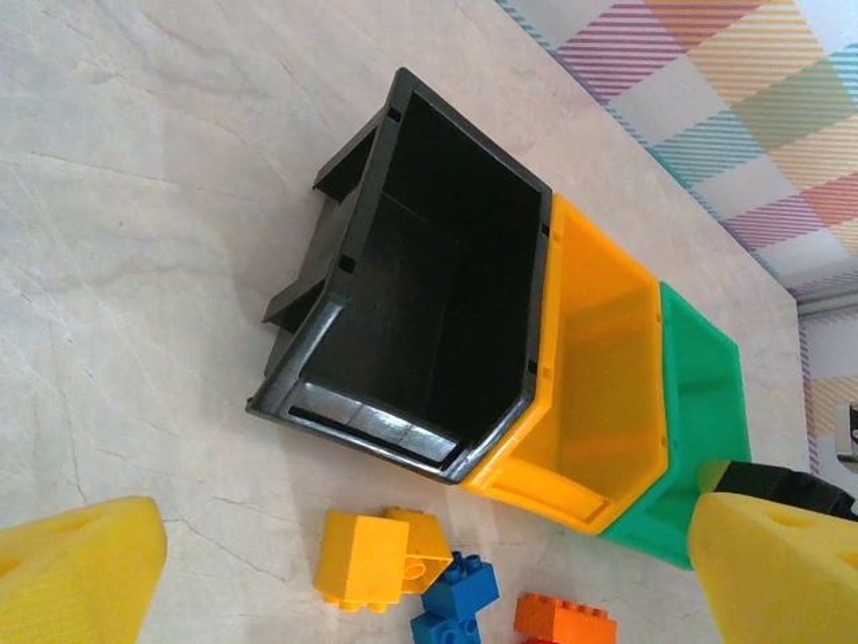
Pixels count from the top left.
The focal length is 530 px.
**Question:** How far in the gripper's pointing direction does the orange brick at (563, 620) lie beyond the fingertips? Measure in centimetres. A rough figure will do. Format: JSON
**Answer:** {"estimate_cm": 14}

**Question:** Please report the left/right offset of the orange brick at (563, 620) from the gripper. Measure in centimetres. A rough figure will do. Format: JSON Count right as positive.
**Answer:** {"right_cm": 9}

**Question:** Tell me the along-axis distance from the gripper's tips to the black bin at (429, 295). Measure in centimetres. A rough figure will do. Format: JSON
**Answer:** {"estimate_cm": 25}

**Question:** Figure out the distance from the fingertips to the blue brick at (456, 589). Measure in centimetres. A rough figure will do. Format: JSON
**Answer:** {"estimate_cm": 21}

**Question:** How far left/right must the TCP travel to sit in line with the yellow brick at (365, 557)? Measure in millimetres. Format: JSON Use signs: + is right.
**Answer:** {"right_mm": -27}

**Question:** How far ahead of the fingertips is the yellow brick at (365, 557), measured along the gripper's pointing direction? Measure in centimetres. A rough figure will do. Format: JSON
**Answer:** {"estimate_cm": 11}

